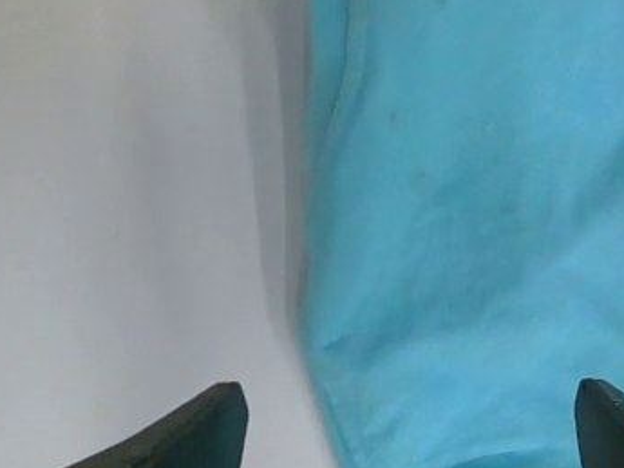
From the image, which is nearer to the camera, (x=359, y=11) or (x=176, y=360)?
(x=359, y=11)

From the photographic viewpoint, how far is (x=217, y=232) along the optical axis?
0.913 feet

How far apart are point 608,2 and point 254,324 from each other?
0.583 ft

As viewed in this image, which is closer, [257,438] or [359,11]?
[359,11]

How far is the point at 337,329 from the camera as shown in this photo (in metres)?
0.27

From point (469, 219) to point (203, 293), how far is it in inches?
4.16

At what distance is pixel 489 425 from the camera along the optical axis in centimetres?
27.1

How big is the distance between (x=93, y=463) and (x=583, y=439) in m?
0.09

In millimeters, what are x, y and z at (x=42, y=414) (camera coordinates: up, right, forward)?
(-73, -107, 294)

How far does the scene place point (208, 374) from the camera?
0.28 m

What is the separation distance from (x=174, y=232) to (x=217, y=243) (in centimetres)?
1.7

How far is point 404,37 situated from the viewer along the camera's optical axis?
0.857 ft

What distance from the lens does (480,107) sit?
10.14 inches

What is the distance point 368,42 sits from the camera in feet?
0.83

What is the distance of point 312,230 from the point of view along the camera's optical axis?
0.27 metres

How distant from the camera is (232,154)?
0.901ft

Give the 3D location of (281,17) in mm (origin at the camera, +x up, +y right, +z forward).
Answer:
(77, -10, 268)

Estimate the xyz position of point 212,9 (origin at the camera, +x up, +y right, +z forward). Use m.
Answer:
(0.079, -0.034, 0.270)

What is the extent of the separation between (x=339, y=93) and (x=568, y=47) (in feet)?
0.28

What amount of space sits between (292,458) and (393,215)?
0.11 meters
